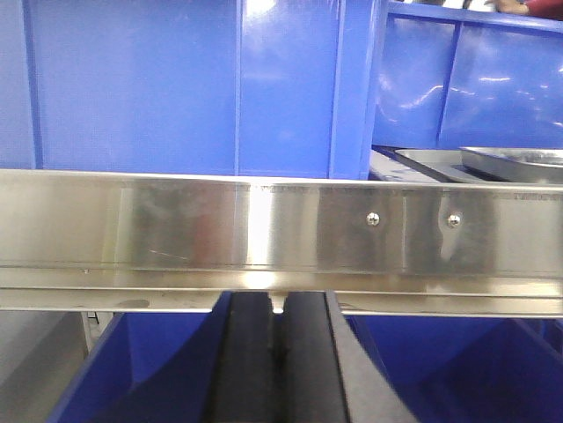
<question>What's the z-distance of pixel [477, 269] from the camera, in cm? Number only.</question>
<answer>31.3</answer>
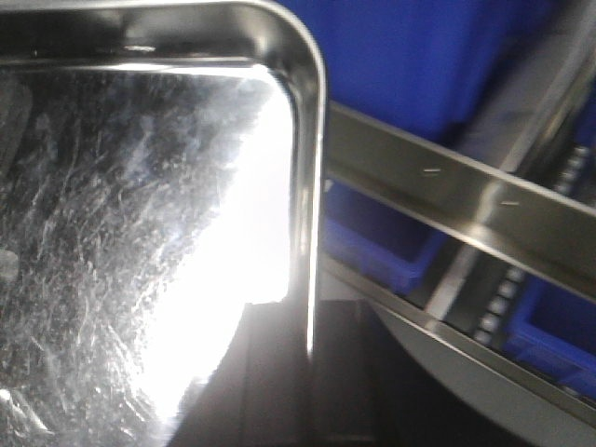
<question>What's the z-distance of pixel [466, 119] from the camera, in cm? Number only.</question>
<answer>41.4</answer>
